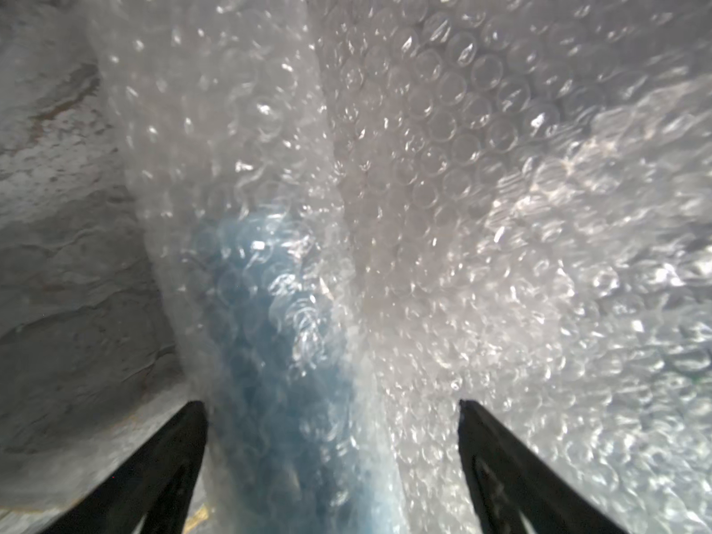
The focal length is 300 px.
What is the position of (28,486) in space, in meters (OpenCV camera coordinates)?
(-0.116, 0.072, 0.100)

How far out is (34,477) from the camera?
0.101m

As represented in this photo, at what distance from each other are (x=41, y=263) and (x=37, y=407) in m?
0.048

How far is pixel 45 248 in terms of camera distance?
0.099 metres

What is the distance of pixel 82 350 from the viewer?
0.106 m

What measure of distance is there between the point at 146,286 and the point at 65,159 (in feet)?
0.166

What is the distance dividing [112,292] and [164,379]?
0.038 m

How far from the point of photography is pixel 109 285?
10.8 centimetres

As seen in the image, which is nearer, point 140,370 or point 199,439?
point 199,439

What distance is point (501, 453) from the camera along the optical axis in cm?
7.8

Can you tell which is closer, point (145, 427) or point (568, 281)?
point (568, 281)

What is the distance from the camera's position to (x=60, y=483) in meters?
0.104

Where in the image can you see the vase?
[276,370]

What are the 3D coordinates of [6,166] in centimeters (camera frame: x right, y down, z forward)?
(-12.0, -3.2, 9.3)

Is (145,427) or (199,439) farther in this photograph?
(145,427)

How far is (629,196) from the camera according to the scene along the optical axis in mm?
89

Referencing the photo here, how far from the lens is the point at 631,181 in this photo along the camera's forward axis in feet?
0.292
